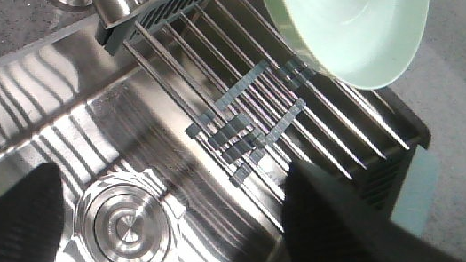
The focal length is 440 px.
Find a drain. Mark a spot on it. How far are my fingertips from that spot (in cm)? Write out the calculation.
Where the fingertips would meet: at (178, 191), depth ≈ 12.0 cm
Drain: at (126, 227), depth ≈ 53.7 cm
Forward = object depth - fingertip depth = 53.7 - 12.0 = 41.7 cm
Right of the fingertips ≈ -6.3 cm
Down from the fingertips ≈ 14.9 cm
Straight-line distance = √(forward² + right² + down²) = √(41.7² + (-6.3)² + 14.9²) = 44.7 cm
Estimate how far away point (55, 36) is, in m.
0.39
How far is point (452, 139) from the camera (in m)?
0.58
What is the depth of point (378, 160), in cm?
57.1
